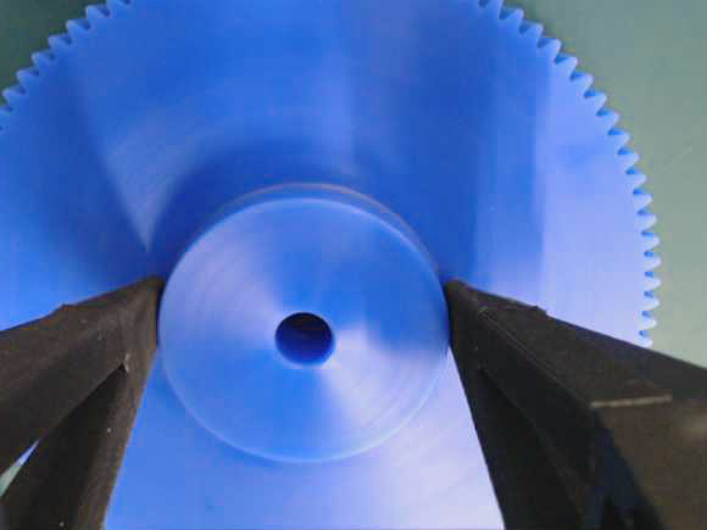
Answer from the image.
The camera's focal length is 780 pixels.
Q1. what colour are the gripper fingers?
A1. they're dark, close to black.

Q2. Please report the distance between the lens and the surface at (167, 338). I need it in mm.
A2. 170 millimetres.

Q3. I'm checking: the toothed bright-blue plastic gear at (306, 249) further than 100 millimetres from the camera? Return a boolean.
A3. True

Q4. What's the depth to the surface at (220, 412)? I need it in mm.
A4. 177 millimetres.

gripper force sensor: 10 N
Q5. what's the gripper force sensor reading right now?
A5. it's reading 10 N.

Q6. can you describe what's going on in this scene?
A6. two gripper fingers are on either side of the round raised hub of a toothed plastic wheel. the hub has a hole in its middle, and the wheel sits over a dull greenish-grey surface.

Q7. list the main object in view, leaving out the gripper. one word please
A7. gear

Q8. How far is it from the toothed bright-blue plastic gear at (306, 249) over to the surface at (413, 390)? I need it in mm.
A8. 41 millimetres.

